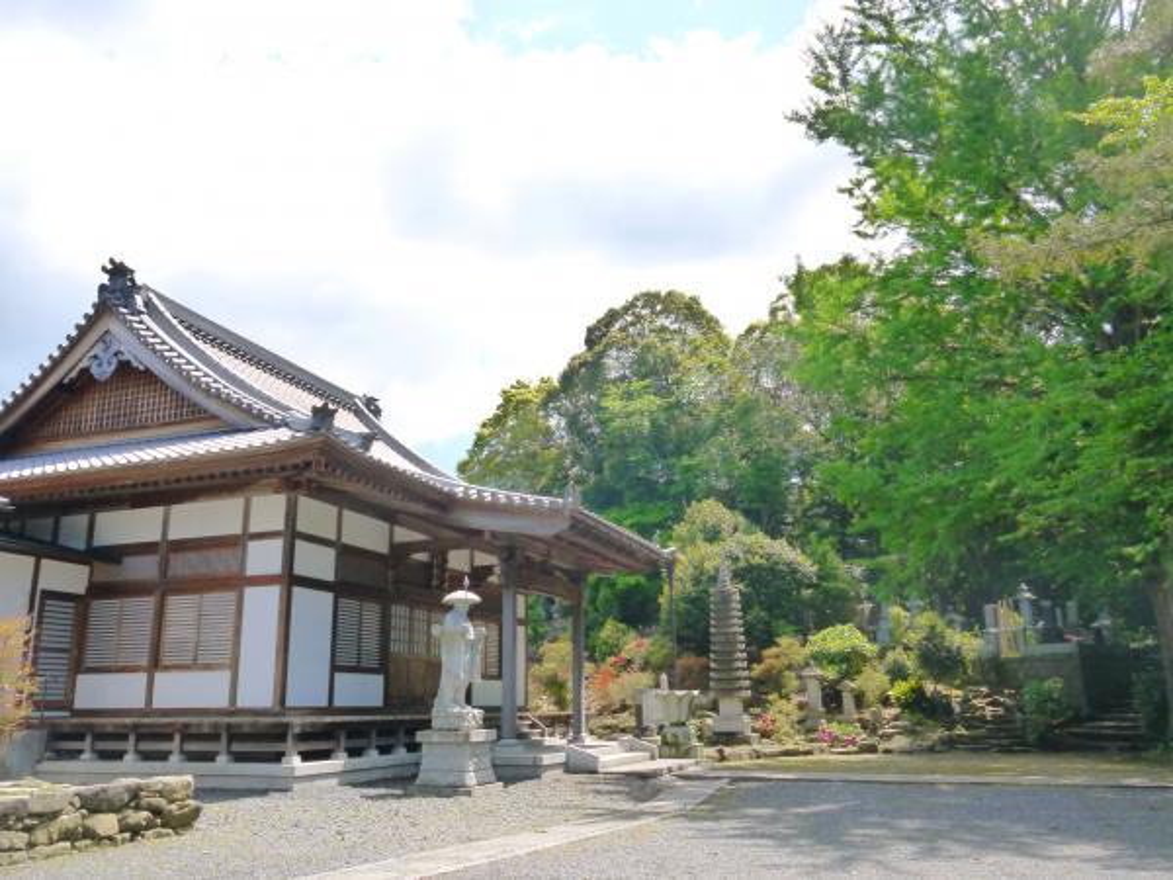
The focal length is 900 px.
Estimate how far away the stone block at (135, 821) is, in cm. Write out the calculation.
Opposite edges: (118, 821), (157, 821)
True size ≈ 35.8 cm
Size in pixels = 157 − 118 = 39 px
Distance from the camera = focal length × true size ÷ size in pixels = 900 × 35.8 ÷ 39 = 826.2 cm
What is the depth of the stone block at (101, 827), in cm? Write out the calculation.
Opposite edges: (83, 826), (119, 826)
True size ≈ 31.4 cm
Size in pixels = 119 − 83 = 36 px
Distance from the camera = focal length × true size ÷ size in pixels = 900 × 31.4 ÷ 36 = 785.0 cm
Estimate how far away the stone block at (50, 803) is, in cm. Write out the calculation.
Opposite edges: (28, 805), (72, 798)
True size ≈ 37.4 cm
Size in pixels = √((72 − 28)² + (805 − 798)²) = 45 px
Distance from the camera = focal length × true size ÷ size in pixels = 900 × 37.4 ÷ 45 = 748.0 cm
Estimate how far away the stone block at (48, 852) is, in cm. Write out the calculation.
Opposite edges: (28, 855), (71, 847)
True size ≈ 36.4 cm
Size in pixels = √((71 − 28)² + (855 − 847)²) = 44 px
Distance from the camera = focal length × true size ÷ size in pixels = 900 × 36.4 ÷ 44 = 744.5 cm
